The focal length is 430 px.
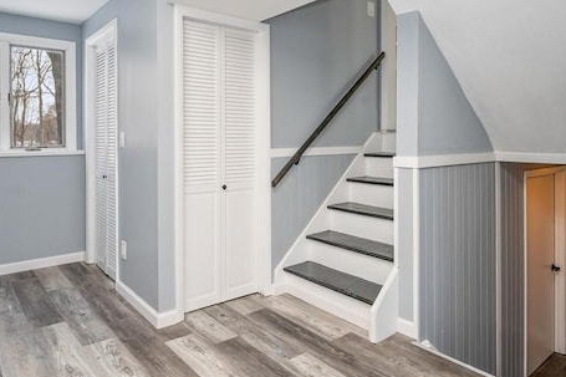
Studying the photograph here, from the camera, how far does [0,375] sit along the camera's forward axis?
238 cm

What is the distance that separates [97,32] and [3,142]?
1.35 m

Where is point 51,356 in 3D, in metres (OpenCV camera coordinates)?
(-1.30, 0.94, 2.56)

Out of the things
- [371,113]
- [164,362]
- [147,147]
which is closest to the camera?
[164,362]

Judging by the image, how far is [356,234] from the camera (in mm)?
3394

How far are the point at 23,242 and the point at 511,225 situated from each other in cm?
429

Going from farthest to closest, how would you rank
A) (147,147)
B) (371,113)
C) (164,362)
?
(371,113) → (147,147) → (164,362)

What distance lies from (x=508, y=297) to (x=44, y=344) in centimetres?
326

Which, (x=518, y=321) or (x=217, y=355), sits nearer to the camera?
(x=217, y=355)

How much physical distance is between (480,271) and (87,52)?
3.92 m

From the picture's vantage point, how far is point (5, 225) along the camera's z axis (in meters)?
4.05

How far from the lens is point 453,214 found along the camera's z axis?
276 cm

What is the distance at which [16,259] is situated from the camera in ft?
13.6

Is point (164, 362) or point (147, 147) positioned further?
point (147, 147)

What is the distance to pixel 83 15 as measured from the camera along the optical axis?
3.95m

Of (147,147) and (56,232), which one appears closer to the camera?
(147,147)

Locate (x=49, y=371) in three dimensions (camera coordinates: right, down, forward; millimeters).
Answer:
(-1228, 959, 2401)

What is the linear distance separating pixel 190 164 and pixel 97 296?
1.37 meters

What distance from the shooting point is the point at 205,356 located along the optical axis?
2.50 m

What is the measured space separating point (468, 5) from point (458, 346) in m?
2.13

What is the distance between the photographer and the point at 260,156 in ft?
10.9

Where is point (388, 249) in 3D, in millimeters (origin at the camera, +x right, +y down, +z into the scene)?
(736, 419, 2969)

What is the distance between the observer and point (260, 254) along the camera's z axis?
11.1 feet
